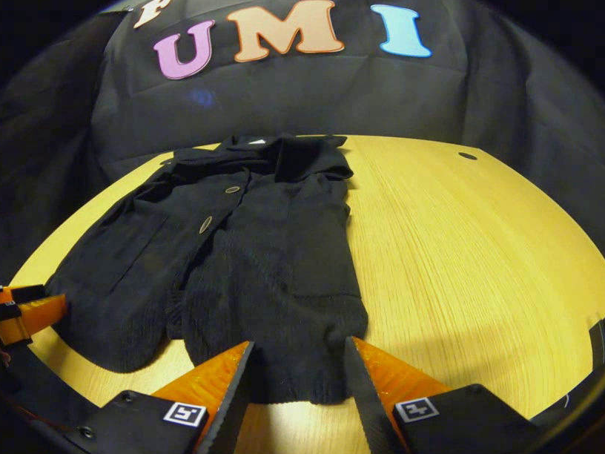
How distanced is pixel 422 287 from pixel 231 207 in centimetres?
21.5

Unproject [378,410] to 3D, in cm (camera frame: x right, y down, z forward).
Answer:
(3.1, 7.6, 6.3)

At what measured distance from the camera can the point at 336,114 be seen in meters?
0.668

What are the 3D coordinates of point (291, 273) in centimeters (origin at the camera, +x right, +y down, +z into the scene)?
(-0.8, 3.8, 17.6)

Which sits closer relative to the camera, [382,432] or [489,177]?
[382,432]

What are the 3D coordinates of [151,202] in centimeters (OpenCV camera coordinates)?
(-21.8, -4.9, 30.9)

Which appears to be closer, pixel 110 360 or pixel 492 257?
pixel 110 360

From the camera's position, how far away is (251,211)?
259 mm

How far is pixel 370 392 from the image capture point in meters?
0.077

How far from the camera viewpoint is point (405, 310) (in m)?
0.148

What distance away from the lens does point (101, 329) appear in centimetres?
13.2

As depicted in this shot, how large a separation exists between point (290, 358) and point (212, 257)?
0.121m

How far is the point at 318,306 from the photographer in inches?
5.83

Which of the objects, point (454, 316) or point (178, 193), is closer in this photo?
point (454, 316)

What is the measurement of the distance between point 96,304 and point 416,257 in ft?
0.976

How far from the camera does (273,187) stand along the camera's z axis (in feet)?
1.021

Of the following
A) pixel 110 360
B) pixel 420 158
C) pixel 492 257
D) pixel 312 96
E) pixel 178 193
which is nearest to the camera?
pixel 110 360

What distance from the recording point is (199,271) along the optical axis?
185mm

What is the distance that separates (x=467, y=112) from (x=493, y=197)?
483 mm

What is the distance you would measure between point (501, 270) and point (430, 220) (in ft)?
0.333

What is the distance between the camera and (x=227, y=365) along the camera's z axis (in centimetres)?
9.8

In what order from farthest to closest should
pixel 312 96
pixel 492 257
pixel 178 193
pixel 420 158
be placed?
pixel 312 96, pixel 420 158, pixel 178 193, pixel 492 257

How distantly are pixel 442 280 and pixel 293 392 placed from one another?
0.479 ft
